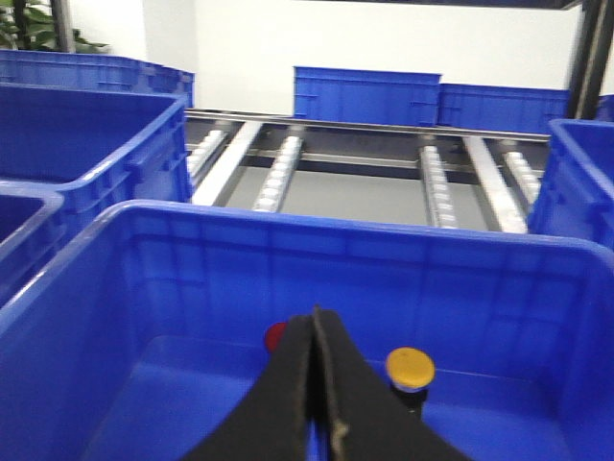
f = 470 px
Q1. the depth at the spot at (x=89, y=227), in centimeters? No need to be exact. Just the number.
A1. 40

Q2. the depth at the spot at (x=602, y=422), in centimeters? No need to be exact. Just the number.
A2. 36

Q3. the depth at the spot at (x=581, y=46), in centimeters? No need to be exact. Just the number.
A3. 168

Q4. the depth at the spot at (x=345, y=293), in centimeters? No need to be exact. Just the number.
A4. 44

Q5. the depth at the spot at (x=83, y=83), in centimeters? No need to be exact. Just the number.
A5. 144

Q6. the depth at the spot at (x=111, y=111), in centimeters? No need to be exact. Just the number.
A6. 74

